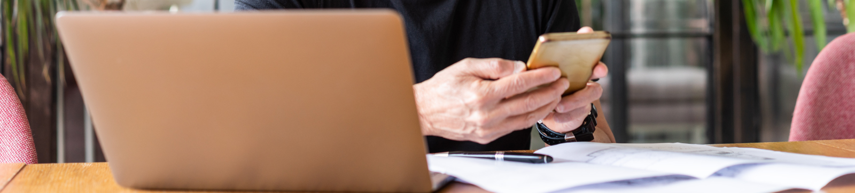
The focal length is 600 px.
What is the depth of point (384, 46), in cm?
42.9
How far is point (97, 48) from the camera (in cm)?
45.6
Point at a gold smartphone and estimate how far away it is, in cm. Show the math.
Position in the image: (570, 55)
Edges: (528, 59), (605, 51)
Span in pixels = √((605 - 528)² + (59 - 51)²) = 77 px
Physical span ≈ 7.5 cm
Distance = focal length × physical span / span in pixels = 600 × 7.5 / 77 = 58.4 cm
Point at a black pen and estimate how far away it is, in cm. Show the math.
Position in the image: (500, 156)
Edges: (434, 154), (551, 159)
Span in pixels = √((551 - 434)² + (159 - 154)²) = 117 px
Physical span ≈ 13.0 cm
Distance = focal length × physical span / span in pixels = 600 × 13.0 / 117 = 66.7 cm
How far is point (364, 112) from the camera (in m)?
0.46
